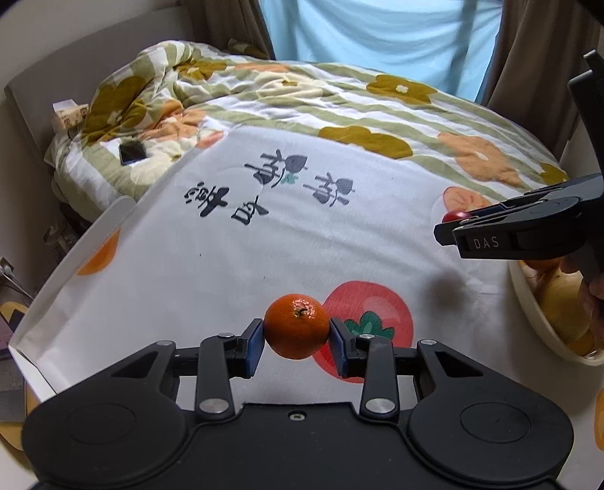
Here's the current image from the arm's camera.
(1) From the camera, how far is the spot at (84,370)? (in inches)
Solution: 6.8
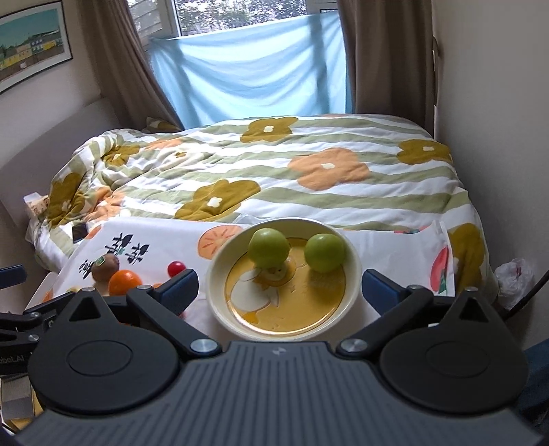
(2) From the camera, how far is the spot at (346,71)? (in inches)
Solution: 51.2
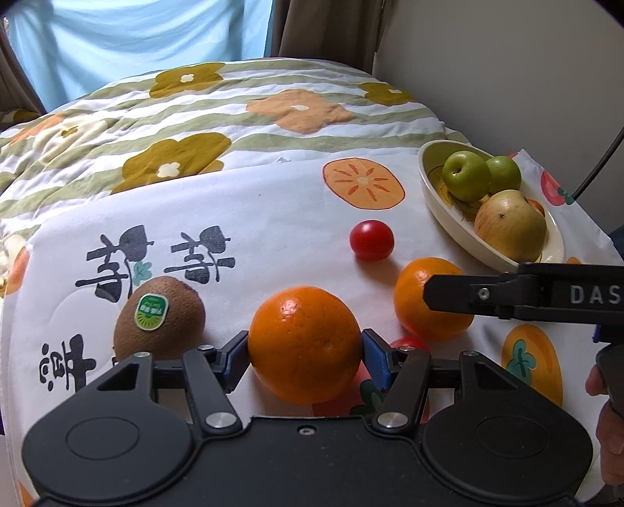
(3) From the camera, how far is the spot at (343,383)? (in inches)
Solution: 4.9
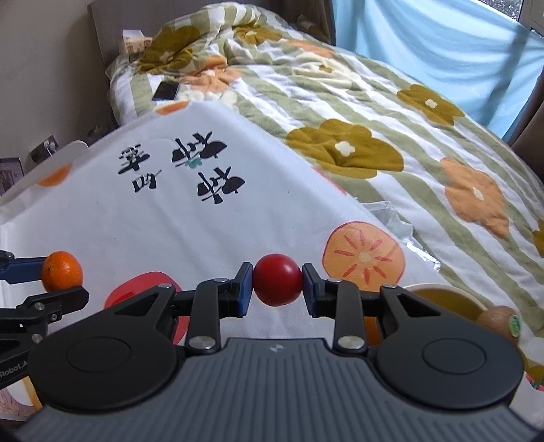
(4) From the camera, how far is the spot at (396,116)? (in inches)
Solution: 29.1
